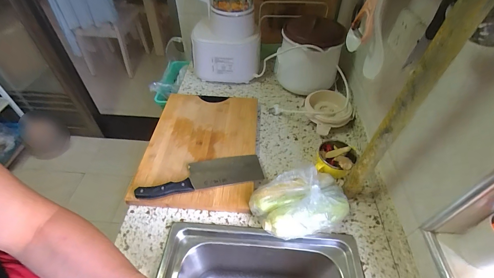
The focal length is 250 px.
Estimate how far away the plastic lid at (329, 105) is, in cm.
77.1
